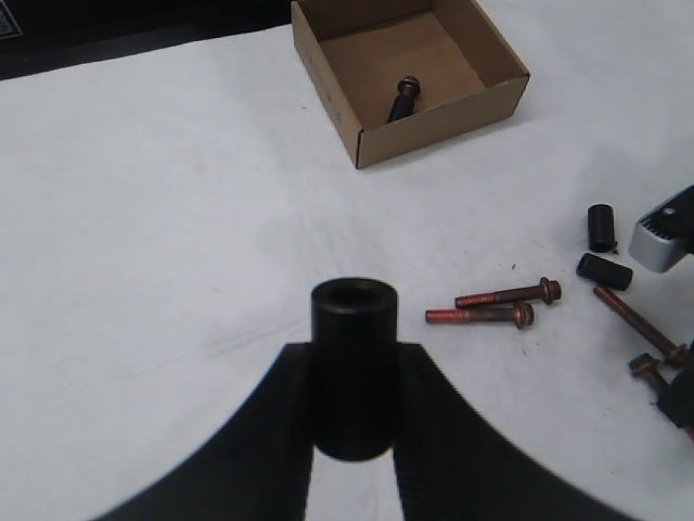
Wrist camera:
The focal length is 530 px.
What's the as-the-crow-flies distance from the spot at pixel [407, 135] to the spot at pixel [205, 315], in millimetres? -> About 200 millimetres, straight-line.
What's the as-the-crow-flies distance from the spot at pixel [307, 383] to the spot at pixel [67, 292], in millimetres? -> About 331 millimetres, straight-line.
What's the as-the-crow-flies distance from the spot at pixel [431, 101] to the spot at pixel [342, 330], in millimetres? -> About 390 millimetres, straight-line.
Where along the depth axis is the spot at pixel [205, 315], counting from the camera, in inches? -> 14.5 inches, roughly.
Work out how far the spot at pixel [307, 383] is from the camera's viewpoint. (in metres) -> It's 0.101 metres away.
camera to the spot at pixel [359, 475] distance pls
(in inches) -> 12.8 inches from the camera.
